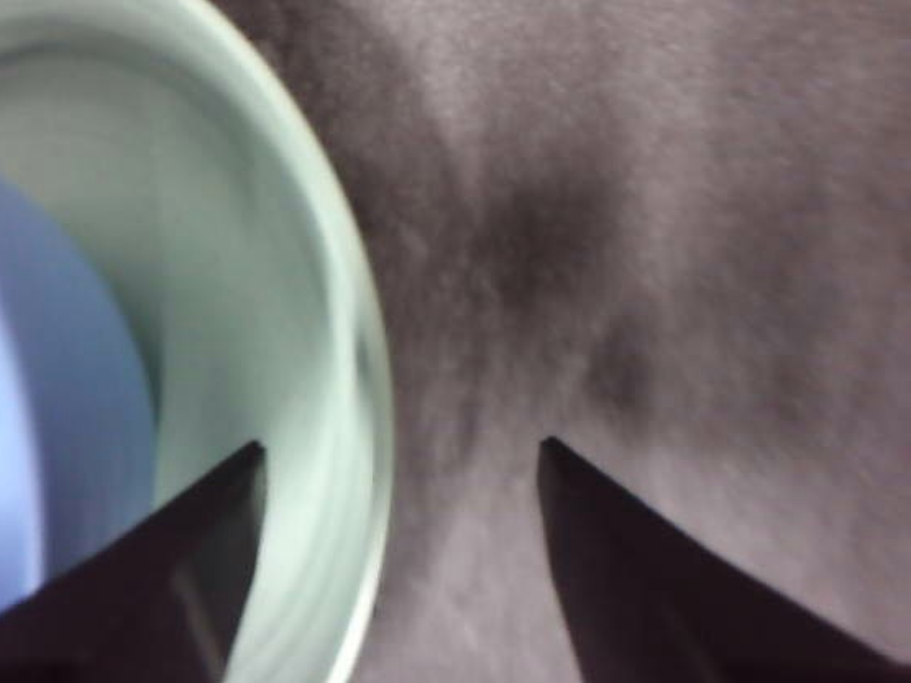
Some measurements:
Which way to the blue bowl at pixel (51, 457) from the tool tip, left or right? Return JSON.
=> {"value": "left"}
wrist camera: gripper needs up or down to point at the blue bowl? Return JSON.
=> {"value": "up"}
